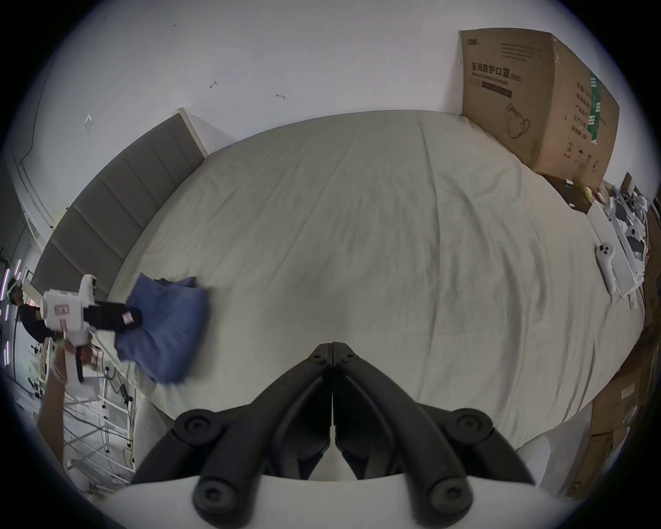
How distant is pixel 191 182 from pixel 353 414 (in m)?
0.994

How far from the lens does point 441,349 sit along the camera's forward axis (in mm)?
183

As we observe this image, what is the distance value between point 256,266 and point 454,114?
1.117 metres

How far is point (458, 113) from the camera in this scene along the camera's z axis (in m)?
0.663

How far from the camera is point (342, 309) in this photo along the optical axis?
0.236m

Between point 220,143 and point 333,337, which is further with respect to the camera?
point 220,143

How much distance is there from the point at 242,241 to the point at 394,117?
770mm

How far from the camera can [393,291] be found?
0.235m

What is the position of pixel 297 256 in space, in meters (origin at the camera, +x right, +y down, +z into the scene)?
(-0.050, -0.013, 0.298)

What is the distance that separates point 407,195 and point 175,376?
0.504 meters

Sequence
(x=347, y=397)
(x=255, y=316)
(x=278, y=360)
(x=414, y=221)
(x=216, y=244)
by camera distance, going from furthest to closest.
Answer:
1. (x=216, y=244)
2. (x=414, y=221)
3. (x=255, y=316)
4. (x=278, y=360)
5. (x=347, y=397)

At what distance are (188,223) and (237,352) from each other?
1.421 feet

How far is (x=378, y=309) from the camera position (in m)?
0.226

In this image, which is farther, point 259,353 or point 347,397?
point 259,353

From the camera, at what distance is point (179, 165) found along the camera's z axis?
746 millimetres

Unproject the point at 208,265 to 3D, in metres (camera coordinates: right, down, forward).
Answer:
(-0.236, 0.002, 0.332)

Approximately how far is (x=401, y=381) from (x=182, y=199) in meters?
0.862

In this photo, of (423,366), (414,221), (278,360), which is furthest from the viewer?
(414,221)

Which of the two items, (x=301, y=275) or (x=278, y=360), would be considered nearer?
(x=278, y=360)

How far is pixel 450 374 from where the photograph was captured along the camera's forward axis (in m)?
0.165

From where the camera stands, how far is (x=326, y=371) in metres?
0.082

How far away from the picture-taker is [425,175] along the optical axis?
35.9 cm

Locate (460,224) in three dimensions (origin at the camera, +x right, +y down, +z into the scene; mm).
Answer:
(212, -66, 271)
